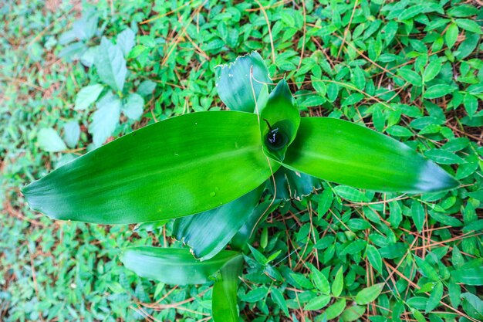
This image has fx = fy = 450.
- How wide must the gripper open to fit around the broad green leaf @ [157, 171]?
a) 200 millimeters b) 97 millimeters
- b)
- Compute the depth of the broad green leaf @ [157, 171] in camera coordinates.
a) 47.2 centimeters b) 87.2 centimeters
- a)
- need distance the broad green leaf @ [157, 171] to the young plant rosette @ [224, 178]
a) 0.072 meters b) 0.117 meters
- a)
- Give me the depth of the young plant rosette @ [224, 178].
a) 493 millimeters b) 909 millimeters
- a)
